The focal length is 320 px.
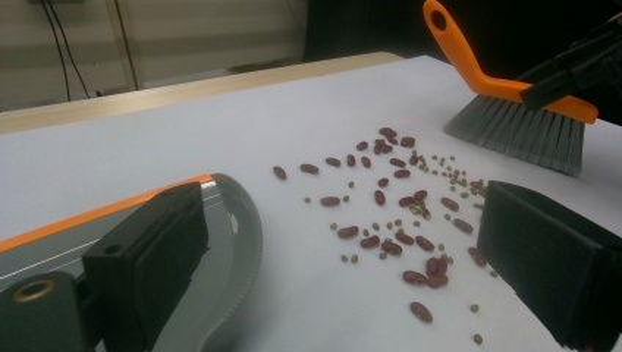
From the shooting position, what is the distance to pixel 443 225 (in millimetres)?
260

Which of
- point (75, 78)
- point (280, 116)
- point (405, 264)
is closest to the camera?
point (405, 264)

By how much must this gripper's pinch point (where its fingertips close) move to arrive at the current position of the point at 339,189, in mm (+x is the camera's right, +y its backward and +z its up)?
(16, -169, -6)

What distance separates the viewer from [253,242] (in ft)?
0.644

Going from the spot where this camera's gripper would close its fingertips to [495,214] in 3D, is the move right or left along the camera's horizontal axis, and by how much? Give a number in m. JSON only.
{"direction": "right", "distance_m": 0.041}

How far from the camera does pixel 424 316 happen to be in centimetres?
19.1

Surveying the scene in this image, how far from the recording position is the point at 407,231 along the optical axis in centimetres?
25.1

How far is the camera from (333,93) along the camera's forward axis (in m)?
0.447

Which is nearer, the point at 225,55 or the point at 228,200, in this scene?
the point at 228,200

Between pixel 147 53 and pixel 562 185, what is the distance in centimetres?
143.4

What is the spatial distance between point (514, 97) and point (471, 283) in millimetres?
222

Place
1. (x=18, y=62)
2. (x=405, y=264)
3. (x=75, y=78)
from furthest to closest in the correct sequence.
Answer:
(x=75, y=78) → (x=18, y=62) → (x=405, y=264)

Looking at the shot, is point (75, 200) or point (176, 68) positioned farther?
point (176, 68)

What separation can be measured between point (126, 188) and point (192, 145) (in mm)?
76

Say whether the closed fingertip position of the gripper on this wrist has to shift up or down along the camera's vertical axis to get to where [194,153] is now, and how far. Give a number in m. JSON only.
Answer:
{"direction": "up", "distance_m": 0.028}

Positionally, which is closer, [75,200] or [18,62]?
[75,200]

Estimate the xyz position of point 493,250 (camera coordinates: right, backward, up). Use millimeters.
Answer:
(51, -87, -21)

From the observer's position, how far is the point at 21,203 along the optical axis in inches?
9.05

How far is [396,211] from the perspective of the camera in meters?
0.267

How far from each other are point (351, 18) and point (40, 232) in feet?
4.556

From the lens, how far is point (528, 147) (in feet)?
1.221

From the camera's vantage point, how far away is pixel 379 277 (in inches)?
8.40

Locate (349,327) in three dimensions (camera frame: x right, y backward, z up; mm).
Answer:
(23, -184, -89)

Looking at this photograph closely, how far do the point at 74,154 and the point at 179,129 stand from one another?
9.4 centimetres

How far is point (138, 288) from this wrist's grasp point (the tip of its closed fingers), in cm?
6.9

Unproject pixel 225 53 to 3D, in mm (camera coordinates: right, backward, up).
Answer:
(-393, -1471, 567)

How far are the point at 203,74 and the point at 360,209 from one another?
1.407 metres
